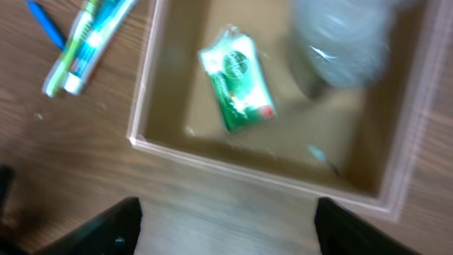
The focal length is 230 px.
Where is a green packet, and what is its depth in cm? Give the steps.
Position in the image: (228, 59)
Edges: (221, 32), (251, 124)
Span in the image = √((251 − 221)² + (124 − 32)²) = 97 px
Actual span ≈ 11.2 cm
Depth = focal length × actual span / span in the image = 230 × 11.2 / 97 = 26.6 cm
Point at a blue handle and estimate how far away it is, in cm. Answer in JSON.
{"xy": [47, 24], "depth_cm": 29.7}
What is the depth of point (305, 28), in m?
0.244
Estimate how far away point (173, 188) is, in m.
0.281
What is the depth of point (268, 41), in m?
0.252
